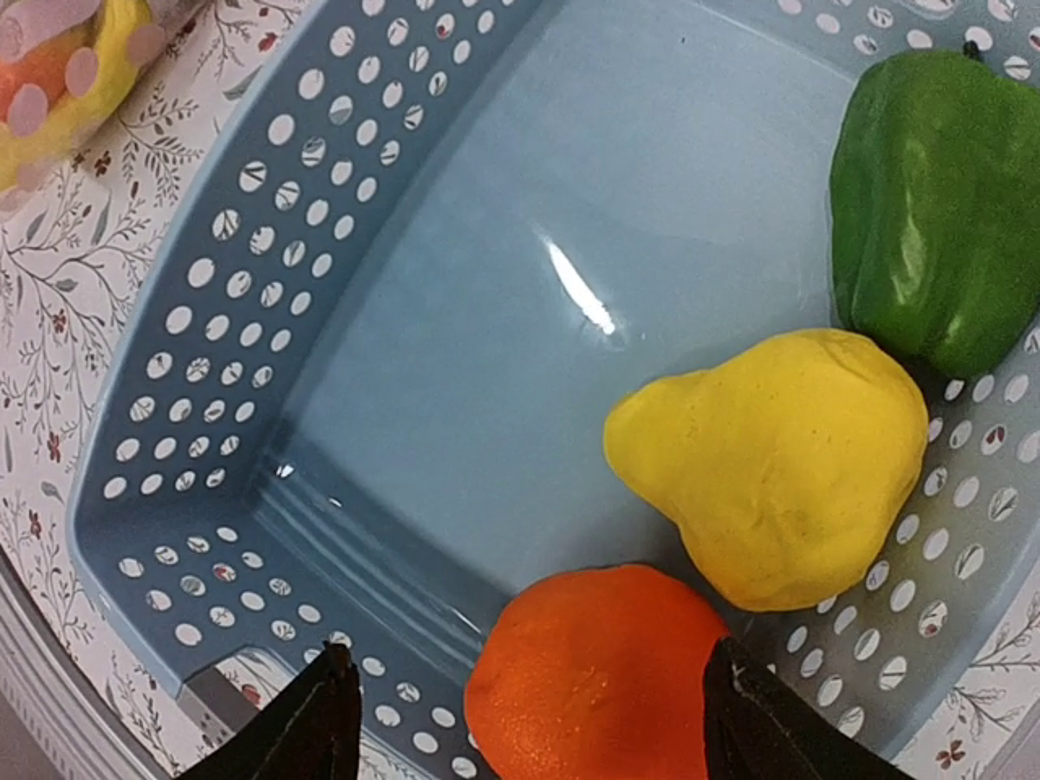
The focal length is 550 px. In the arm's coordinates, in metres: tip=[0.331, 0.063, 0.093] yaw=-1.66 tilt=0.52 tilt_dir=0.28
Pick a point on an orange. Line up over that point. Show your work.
Orange: pixel (593, 683)
Spot straight below the gripper: (556, 612)
Offset right in the image ≈ 0.009 m
Offset up in the image ≈ -0.013 m
Image right, in the arm's axes = (cos(yaw), sin(yaw)) = (cos(-1.66), sin(-1.66)) = (-0.089, -0.996)
Image up, in the arm's axes = (-sin(yaw), cos(yaw)) = (0.996, -0.089)
Move = offset right × image right + offset up × image up = 0.009 × (-0.089, -0.996) + (-0.013) × (0.996, -0.089) = (-0.014, -0.008) m
Target = tip + move = (0.331, 0.063) + (-0.014, -0.008) = (0.317, 0.055) m
Distance to move = √((-0.014)² + (-0.008)²) = 0.016 m
Lined up before moving (within 0.02 m)? 0.016 < 0.02, so yes
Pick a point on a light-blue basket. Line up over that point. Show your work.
Light-blue basket: pixel (488, 325)
Spot straight below the gripper: (556, 612)
Offset right in the image ≈ -0.030 m
Offset up in the image ≈ 0.077 m
Image right, in the arm's axes = (cos(yaw), sin(yaw)) = (cos(-1.66), sin(-1.66)) = (-0.089, -0.996)
Image up, in the arm's axes = (-sin(yaw), cos(yaw)) = (0.996, -0.089)
Move = offset right × image right + offset up × image up = -0.030 × (-0.089, -0.996) + 0.077 × (0.996, -0.089) = (0.079, 0.023) m
Target = tip + move = (0.331, 0.063) + (0.079, 0.023) = (0.410, 0.086) m
Distance to move = √(0.079² + 0.023²) = 0.082 m
Lined up before moving (within 0.02 m)? 0.082 ≥ 0.02, so no
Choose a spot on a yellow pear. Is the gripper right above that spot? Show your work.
Yellow pear: pixel (780, 472)
Spot straight below the gripper: (556, 612)
Offset right in the image ≈ 0.049 m
Offset up in the image ≈ 0.033 m
Image right, in the arm's axes = (cos(yaw), sin(yaw)) = (cos(-1.66), sin(-1.66)) = (-0.089, -0.996)
Image up, in the arm's axes = (-sin(yaw), cos(yaw)) = (0.996, -0.089)
Move = offset right × image right + offset up × image up = 0.049 × (-0.089, -0.996) + 0.033 × (0.996, -0.089) = (0.029, -0.052) m
Target = tip + move = (0.331, 0.063) + (0.029, -0.052) = (0.360, 0.011) m
Distance to move = √(0.029² + (-0.052)²) = 0.060 m
Lined up (within 0.02 m)? 0.060 ≥ 0.02, so no
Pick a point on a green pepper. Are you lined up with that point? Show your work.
Green pepper: pixel (943, 212)
Spot straight below the gripper: (556, 612)
Offset right in the image ≈ 0.097 m
Offset up in the image ≈ 0.090 m
Image right, in the arm's axes = (cos(yaw), sin(yaw)) = (cos(-1.66), sin(-1.66)) = (-0.089, -0.996)
Image up, in the arm's axes = (-sin(yaw), cos(yaw)) = (0.996, -0.089)
Move = offset right × image right + offset up × image up = 0.097 × (-0.089, -0.996) + 0.090 × (0.996, -0.089) = (0.081, -0.105) m
Target = tip + move = (0.331, 0.063) + (0.081, -0.105) = (0.412, -0.042) m
Distance to move = √(0.081² + (-0.105)²) = 0.133 m
Lined up (within 0.02 m)? 0.133 ≥ 0.02, so no
